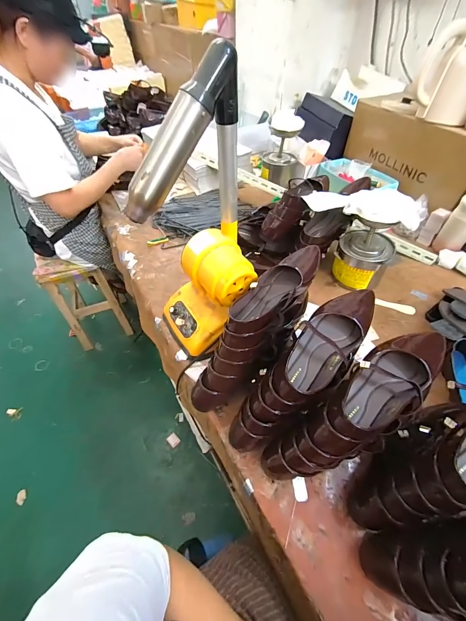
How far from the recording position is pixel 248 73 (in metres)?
1.314

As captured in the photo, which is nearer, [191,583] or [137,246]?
[191,583]

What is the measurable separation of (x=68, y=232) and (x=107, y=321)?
2.307 ft

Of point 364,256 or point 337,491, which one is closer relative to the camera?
point 337,491

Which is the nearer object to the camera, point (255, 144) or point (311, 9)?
point (311, 9)

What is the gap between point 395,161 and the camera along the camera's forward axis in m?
0.973

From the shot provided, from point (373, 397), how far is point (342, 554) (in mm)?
231

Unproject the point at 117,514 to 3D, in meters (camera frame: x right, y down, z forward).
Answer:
(-0.426, 0.757, 1.028)

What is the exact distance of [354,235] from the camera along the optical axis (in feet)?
2.454

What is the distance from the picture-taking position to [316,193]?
732 millimetres

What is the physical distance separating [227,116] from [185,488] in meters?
1.174

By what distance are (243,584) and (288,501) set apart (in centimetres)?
14.3

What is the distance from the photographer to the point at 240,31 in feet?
4.161

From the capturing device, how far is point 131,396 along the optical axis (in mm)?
1306

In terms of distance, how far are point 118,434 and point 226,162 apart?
118.8 cm

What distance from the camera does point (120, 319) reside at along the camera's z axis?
54.68 inches

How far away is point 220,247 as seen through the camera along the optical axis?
22.43 inches

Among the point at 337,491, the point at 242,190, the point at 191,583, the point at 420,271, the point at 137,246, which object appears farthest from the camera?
the point at 242,190

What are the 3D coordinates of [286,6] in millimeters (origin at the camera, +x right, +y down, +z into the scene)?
(200, -1131, 1033)

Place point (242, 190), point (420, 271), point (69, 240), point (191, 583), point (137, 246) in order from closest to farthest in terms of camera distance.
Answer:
point (191, 583), point (420, 271), point (137, 246), point (69, 240), point (242, 190)

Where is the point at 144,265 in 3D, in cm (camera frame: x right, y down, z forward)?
(-27.0, -13.7, 84.8)

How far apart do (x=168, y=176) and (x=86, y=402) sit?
124.7 centimetres

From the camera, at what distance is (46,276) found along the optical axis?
1.112 metres
